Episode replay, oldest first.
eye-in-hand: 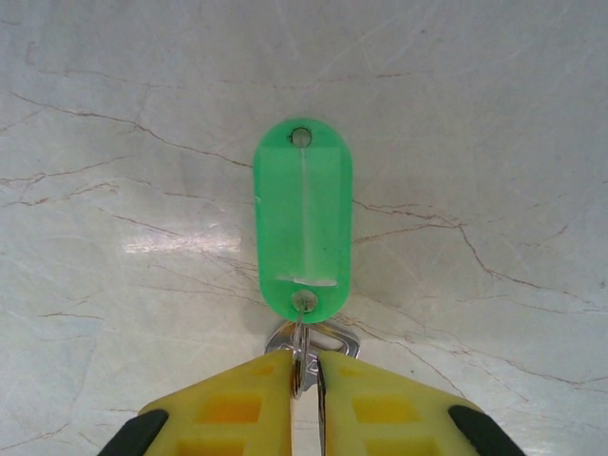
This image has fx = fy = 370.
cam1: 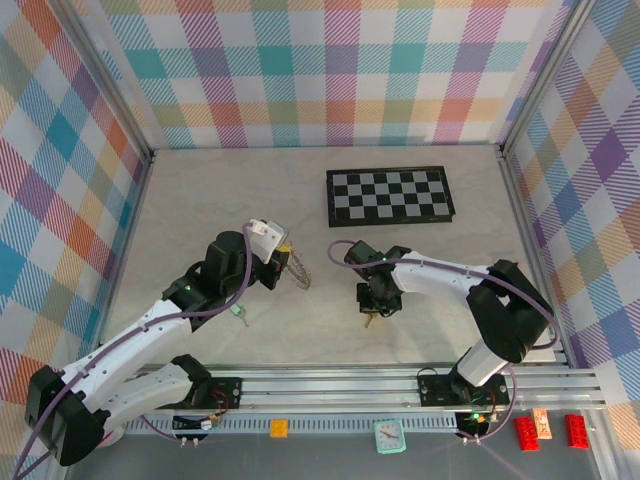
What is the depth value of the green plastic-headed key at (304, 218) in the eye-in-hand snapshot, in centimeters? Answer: 8.2 cm
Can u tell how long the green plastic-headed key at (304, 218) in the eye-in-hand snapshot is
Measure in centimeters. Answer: 4.7 cm
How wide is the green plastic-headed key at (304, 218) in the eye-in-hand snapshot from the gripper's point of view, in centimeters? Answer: 2.2 cm
